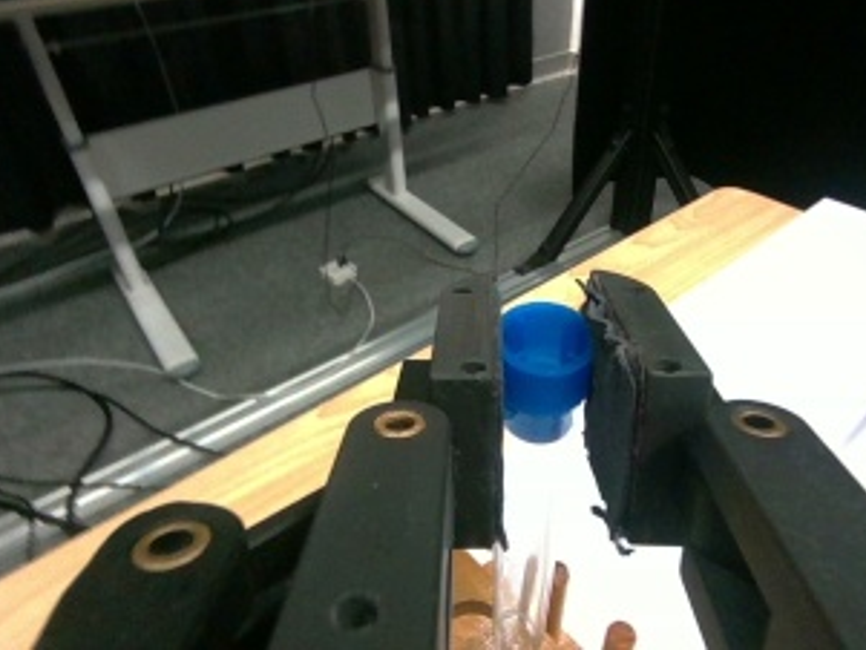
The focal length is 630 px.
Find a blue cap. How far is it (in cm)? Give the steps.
Pixel: (548, 343)
Opposite edges: (546, 303), (546, 441)
Size in the image = 441 - 303 = 138 px
Physical size ≈ 2.2 cm
Depth = focal length × physical size / size in the image = 630 × 2.2 / 138 = 10.0 cm
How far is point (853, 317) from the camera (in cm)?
44.1
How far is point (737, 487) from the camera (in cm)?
6.1
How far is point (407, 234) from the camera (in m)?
1.74
